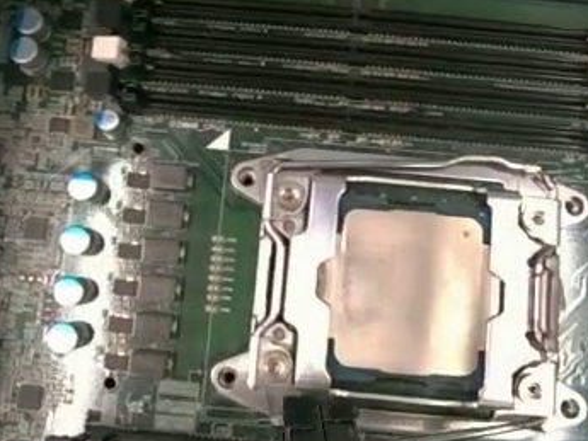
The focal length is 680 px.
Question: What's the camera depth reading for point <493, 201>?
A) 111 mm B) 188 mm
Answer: B)

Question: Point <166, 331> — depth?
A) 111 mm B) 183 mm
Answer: B)

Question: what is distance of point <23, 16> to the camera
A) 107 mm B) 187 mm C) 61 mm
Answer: B)

